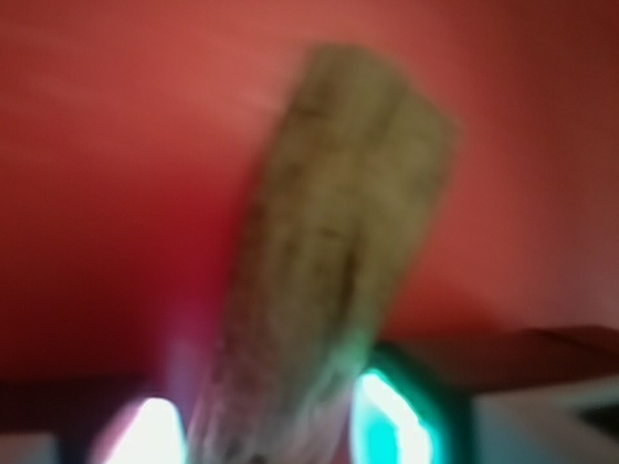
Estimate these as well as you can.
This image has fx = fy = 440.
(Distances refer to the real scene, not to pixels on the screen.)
### Quick check: how far is pixel x=212, y=76 from pixel x=191, y=379? Reply in plain English.
Approximately 1.8 in.

### How much distance separates the camera from pixel x=571, y=246? Reply in plain English.
3.0 in, roughly.

### How far into the scene is pixel x=191, y=379, counting from the camera? Reply in plain English.
2.5 in or so.

